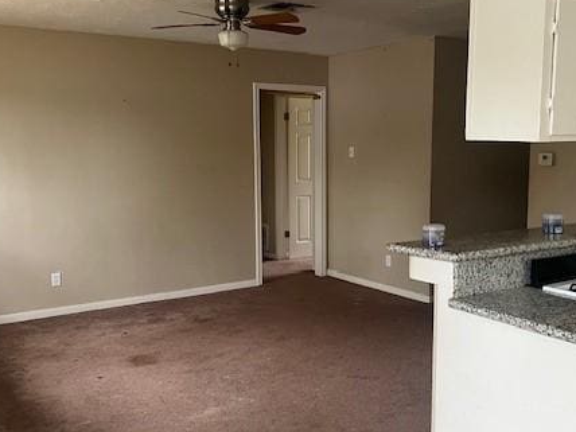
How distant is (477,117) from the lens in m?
2.34

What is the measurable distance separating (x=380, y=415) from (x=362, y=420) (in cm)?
12

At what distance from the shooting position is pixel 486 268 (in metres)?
2.38

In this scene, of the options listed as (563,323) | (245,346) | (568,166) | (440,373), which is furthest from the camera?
(568,166)

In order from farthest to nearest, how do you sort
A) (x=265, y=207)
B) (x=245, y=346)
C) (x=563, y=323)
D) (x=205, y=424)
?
(x=265, y=207) > (x=245, y=346) > (x=205, y=424) > (x=563, y=323)

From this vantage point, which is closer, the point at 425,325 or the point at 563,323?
the point at 563,323

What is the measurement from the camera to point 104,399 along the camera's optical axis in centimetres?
367

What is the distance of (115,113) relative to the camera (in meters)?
5.50

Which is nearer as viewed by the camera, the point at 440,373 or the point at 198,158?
the point at 440,373

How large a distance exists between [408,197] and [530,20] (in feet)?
12.0

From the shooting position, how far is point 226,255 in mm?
6191

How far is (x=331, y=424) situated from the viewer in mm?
3268

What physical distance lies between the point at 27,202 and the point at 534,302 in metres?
4.27

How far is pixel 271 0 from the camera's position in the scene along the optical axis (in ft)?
13.2

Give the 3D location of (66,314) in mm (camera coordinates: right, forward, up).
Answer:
(-1873, 5426, -834)

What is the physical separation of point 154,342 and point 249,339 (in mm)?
700

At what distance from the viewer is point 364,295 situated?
595cm

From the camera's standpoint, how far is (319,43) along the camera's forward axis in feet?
19.1

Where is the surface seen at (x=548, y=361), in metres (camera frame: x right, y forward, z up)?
(0.84, 1.96, -0.47)

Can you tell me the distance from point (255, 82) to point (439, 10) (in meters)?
2.32

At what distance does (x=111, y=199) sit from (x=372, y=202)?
2.46 m

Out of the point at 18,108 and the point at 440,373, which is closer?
the point at 440,373

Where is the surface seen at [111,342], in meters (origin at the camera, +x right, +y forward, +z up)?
(-1.30, 4.69, -0.93)
